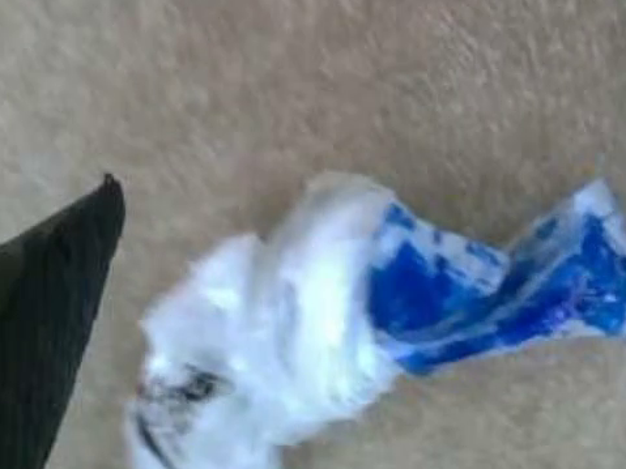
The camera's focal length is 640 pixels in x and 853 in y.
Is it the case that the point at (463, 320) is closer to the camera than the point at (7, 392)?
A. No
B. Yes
A
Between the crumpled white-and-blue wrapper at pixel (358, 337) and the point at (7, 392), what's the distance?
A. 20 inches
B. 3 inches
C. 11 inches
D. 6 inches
D
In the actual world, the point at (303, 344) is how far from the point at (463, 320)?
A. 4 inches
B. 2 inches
B
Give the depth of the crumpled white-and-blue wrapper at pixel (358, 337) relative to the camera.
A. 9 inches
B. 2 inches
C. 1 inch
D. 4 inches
A
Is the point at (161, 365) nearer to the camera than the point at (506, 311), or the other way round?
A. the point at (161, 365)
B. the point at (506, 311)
B
